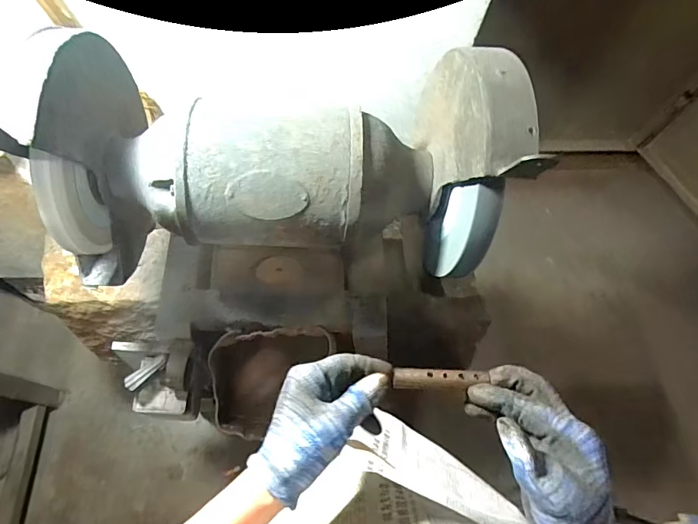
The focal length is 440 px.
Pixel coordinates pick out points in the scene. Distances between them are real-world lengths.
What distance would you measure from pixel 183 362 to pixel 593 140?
5.976 ft

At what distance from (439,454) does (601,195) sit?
59.67 inches

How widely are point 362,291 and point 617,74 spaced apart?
1.544 m

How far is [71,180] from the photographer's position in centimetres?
40.8

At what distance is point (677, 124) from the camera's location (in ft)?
5.432

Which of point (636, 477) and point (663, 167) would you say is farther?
point (663, 167)

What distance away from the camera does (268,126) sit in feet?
1.391

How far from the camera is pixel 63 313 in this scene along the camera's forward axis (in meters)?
0.762

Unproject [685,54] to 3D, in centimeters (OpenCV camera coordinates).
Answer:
(106.3, -66.1, 152.5)

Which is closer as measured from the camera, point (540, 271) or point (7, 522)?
point (7, 522)

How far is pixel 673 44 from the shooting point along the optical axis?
1.532 metres

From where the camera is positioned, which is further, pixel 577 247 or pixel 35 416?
pixel 577 247

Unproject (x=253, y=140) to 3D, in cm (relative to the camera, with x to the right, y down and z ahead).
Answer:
(-9.4, -11.7, 41.8)

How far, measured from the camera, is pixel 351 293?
65.2 cm

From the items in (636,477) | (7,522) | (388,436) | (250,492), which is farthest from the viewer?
(636,477)

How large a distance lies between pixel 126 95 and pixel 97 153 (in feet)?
0.354

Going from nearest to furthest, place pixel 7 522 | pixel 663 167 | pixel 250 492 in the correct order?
pixel 250 492 < pixel 7 522 < pixel 663 167

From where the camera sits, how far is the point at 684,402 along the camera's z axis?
1.449 m

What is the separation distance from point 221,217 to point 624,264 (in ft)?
5.650

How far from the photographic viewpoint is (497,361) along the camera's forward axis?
150.7cm

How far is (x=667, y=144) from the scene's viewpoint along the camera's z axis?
1.701 m

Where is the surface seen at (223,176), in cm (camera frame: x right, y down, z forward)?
(-12.3, -8.3, 41.4)

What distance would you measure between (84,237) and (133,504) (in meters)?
1.082
